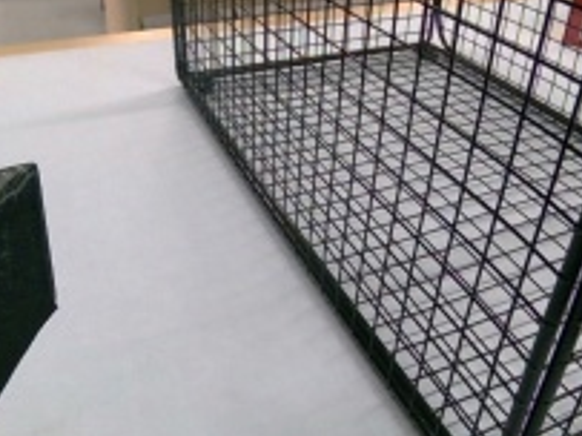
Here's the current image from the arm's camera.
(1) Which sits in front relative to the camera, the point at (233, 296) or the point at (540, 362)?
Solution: the point at (540, 362)
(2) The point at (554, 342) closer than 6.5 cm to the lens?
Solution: no
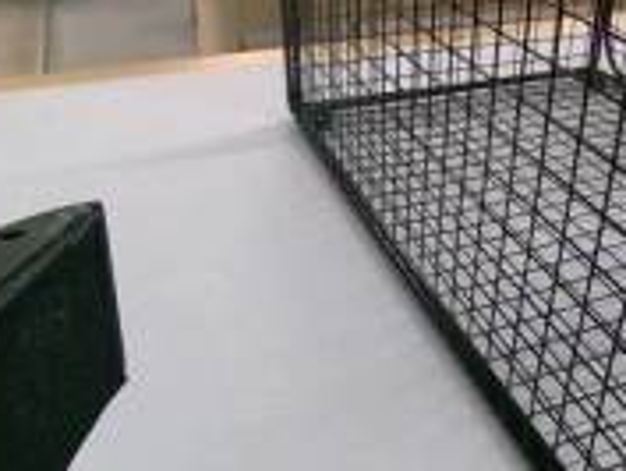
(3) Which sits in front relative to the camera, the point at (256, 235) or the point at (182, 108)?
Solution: the point at (256, 235)
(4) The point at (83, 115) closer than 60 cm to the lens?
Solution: yes
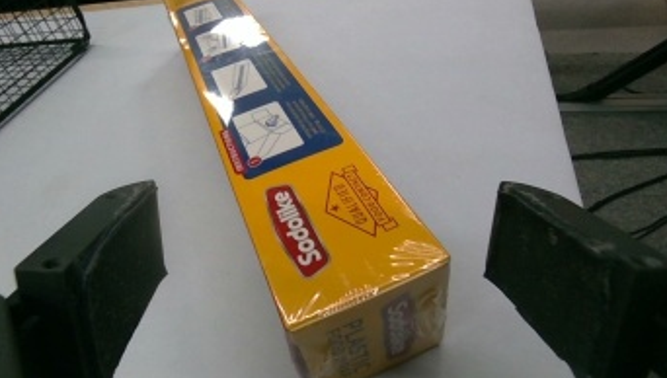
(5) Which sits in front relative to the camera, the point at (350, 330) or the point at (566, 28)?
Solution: the point at (350, 330)
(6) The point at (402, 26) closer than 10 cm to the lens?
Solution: no
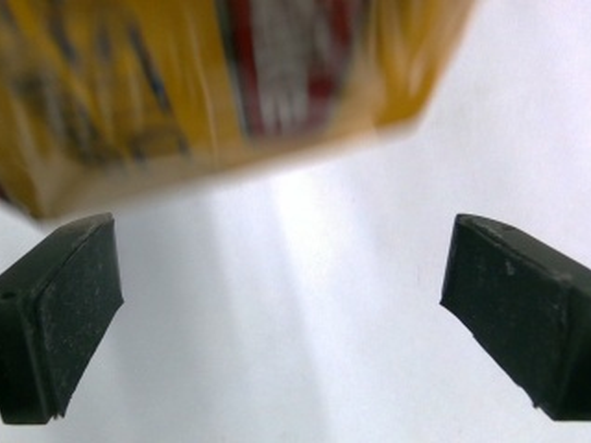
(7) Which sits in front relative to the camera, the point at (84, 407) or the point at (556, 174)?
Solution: the point at (84, 407)
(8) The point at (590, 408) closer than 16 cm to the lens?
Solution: yes
